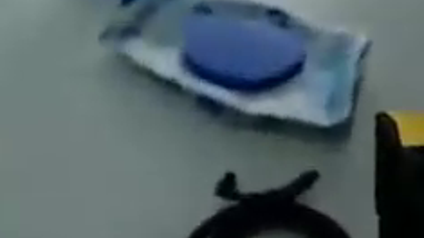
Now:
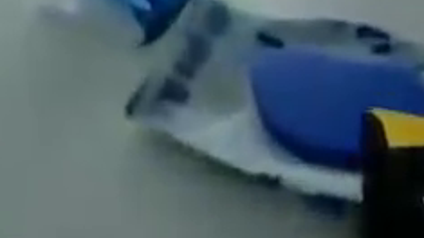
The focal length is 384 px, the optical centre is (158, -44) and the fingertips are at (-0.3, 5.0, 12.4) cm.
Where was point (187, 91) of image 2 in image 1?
[139, 31]
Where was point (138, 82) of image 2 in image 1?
[107, 23]
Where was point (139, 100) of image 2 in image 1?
[108, 34]
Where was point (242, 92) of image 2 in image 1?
[176, 36]
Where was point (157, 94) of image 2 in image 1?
[121, 32]
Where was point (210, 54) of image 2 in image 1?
[157, 11]
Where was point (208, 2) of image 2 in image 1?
out of view
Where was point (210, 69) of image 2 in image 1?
[156, 20]
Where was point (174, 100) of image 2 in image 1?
[132, 34]
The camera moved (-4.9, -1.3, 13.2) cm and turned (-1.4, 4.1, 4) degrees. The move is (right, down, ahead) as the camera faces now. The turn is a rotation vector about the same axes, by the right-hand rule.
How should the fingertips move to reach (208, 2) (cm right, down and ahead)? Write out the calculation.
In image 1: out of view, so can't triangulate
Depth: about 24.3 cm
Right of the camera = (x - centre x) * depth / focal length = (208 - 158) * 24.3 / 384 = 3.2 cm
Down from the camera = (y - centre y) * depth / focal length = (2 - (-44)) * 24.3 / 384 = 2.9 cm
From the fingertips = (right, down, depth) - fingertips = (3.2, 2.9, 24.3) - (-0.3, 5.0, 12.4) = (3.5, -2.1, 11.9) cm
Between the fingers? no
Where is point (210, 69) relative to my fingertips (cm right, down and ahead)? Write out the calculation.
In image 1: (156, 20)
Lens distortion: small
Without the rotation = (156, 20) rotated by (1.4, -4.1, -4) degrees = (133, 11)
Parallax in x = 133 - 210 = -77 px
Pixels from centre = 133 - 158 = -25 px
Depth = (focal length * move right - pixels from centre * move ahead) / parallax = (384 * (-4.9) - (-25) * 13.2) / (-77) = (-1881.6 - (-330)) / (-77) = -1551.6 / (-77) = 20.2 cm
Right of the camera: about 2.8 cm
Down from the camera: about 6.2 cm
From the fingertips = (right, down, depth) - fingertips = (2.8, 6.2, 20.2) - (-0.3, 5.0, 12.4) = (3.1, 1.2, 7.8) cm
Between the fingers? no
